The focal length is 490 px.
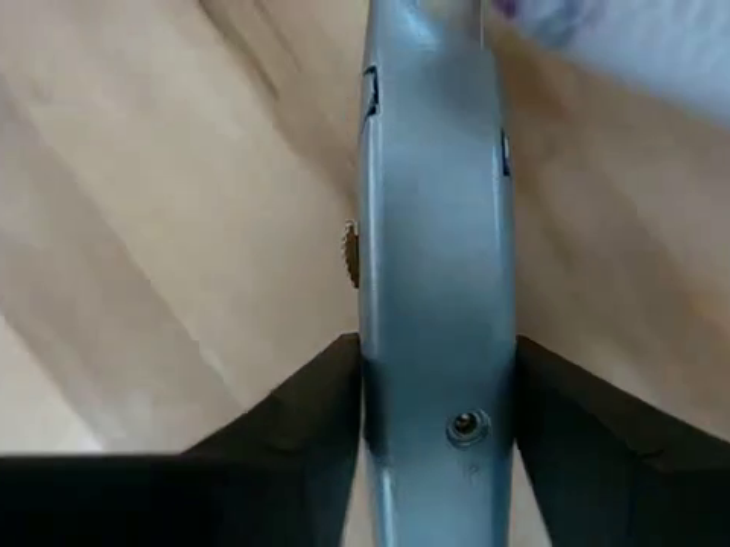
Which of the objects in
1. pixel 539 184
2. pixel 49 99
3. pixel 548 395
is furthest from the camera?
pixel 49 99

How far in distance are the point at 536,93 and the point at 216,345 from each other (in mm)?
100

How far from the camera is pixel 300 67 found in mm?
115

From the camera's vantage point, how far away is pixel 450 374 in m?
0.086

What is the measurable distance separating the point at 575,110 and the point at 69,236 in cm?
13.1

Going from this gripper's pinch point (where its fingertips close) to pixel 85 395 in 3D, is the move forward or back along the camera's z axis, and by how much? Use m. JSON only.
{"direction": "forward", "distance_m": 0.038}

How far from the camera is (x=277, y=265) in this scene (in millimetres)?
126

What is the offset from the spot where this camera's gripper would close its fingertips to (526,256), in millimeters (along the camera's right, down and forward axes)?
(21, -22, 4)

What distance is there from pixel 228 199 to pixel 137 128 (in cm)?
2.9

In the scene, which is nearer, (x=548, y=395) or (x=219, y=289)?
(x=548, y=395)

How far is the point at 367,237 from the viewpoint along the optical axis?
0.087 metres

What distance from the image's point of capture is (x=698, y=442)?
60 mm

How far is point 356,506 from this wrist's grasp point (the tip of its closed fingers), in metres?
0.053

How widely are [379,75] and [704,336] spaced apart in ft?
0.297

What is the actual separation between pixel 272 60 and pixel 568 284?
0.281ft

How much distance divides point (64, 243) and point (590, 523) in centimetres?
14.0

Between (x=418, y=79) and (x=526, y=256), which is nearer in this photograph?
(x=418, y=79)

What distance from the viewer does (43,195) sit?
136 millimetres

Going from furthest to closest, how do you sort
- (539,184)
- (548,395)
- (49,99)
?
(49,99) → (539,184) → (548,395)

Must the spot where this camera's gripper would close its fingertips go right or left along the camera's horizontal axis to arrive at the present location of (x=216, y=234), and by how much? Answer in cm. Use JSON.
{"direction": "left", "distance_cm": 5.4}

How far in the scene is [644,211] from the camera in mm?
104

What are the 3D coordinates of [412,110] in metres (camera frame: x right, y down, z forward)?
(0.008, -0.028, 0.085)

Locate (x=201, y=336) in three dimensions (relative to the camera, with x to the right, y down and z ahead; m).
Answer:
(-0.043, 0.017, 0.135)

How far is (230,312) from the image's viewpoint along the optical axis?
0.132 m

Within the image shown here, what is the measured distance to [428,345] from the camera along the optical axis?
0.086 metres

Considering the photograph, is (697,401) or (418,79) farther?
(697,401)

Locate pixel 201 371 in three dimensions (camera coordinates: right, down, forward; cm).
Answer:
(-4.4, 2.7, 13.7)
